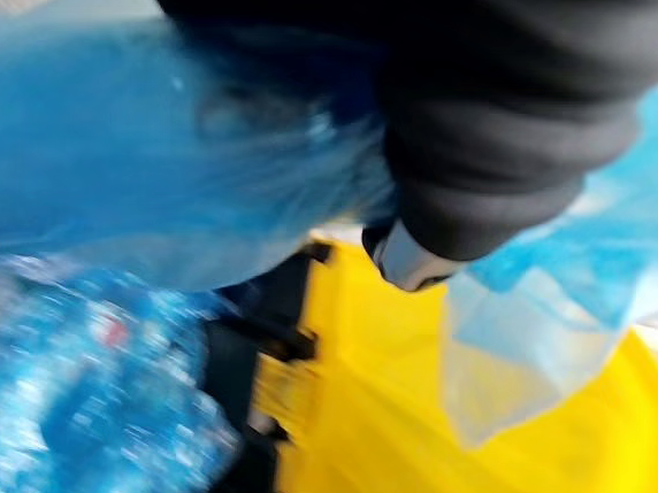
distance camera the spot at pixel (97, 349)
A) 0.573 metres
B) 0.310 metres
B
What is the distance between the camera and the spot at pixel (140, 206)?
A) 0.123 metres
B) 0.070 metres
A
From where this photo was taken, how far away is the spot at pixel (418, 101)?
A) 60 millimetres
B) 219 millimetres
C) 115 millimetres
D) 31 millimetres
A
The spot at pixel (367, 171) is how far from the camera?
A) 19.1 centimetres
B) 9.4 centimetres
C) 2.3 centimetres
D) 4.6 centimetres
B
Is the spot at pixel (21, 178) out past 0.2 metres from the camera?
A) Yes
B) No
B
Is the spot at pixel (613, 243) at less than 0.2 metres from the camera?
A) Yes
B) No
A
